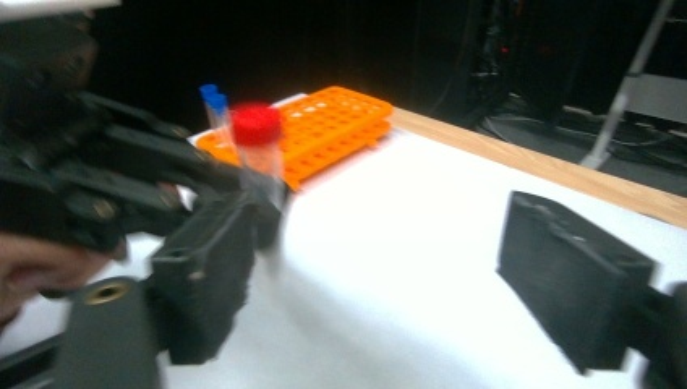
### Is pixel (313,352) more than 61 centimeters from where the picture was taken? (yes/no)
no

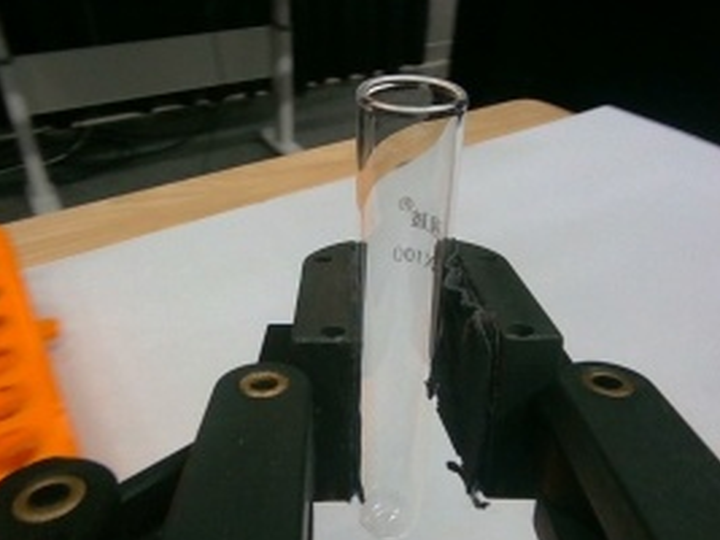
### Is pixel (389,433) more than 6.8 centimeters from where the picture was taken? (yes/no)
yes

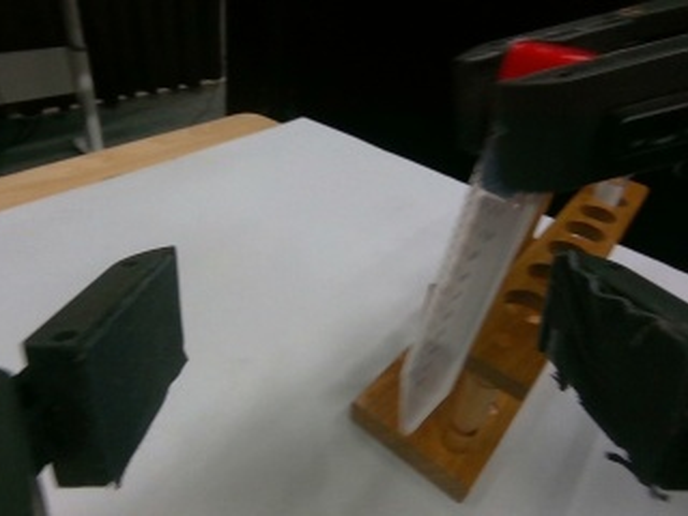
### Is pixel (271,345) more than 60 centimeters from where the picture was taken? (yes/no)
no

